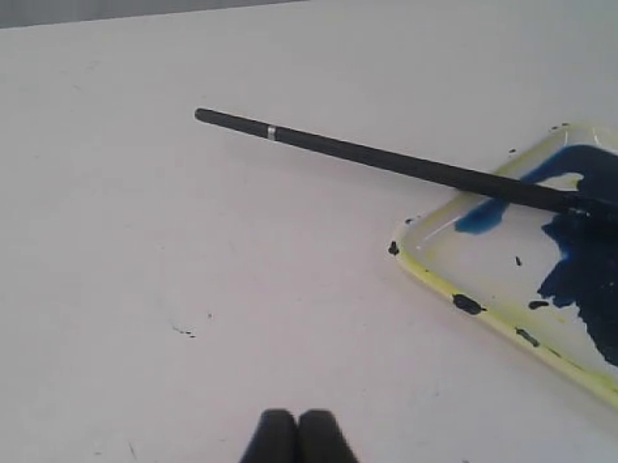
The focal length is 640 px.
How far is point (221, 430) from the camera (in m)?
0.278
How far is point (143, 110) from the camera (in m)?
0.504
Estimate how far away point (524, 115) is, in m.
0.453
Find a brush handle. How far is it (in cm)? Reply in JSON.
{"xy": [503, 188], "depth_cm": 37.2}
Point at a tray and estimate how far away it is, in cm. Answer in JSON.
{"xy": [491, 271], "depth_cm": 33.6}
